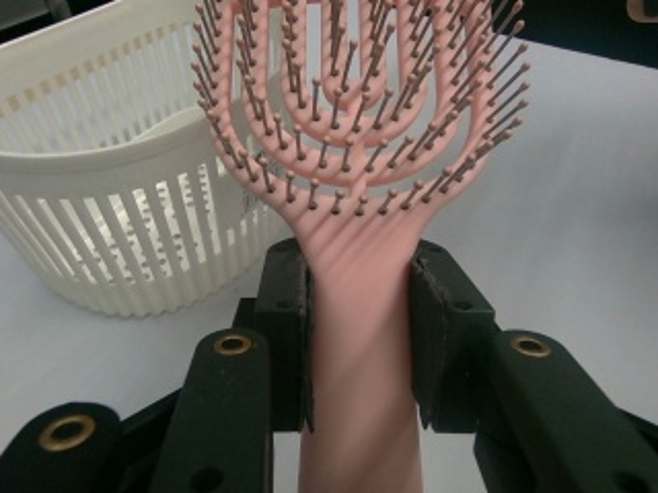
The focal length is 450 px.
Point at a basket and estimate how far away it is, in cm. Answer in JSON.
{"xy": [110, 196], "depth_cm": 15.2}
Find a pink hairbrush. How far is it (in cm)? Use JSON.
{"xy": [327, 128], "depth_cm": 8.1}
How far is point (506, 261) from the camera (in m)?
0.249
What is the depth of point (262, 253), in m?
0.234
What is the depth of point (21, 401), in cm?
18.8
